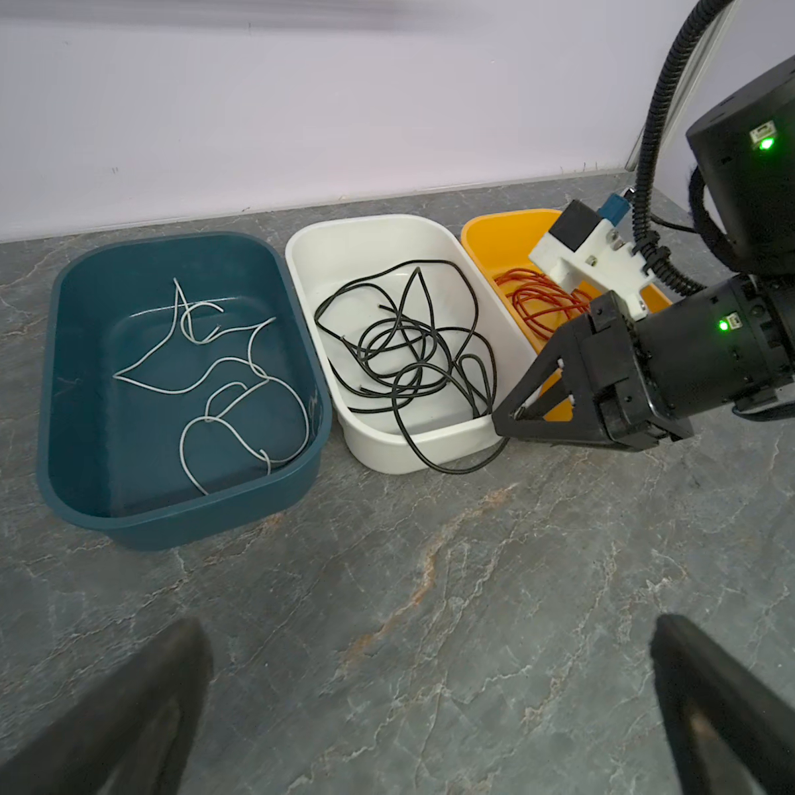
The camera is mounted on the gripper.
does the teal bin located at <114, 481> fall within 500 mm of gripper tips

yes

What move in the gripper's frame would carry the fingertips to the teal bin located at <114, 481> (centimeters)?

Shift 20.8 cm left, 10.2 cm down and 19.0 cm forward.

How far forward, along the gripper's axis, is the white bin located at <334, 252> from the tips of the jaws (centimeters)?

I'd say 39.0 cm.

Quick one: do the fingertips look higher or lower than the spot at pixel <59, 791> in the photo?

The fingertips are higher in the photo.

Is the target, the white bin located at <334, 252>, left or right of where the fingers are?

Should be left.

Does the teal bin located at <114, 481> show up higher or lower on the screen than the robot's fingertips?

In the picture, the teal bin located at <114, 481> appears higher than the robot's fingertips.

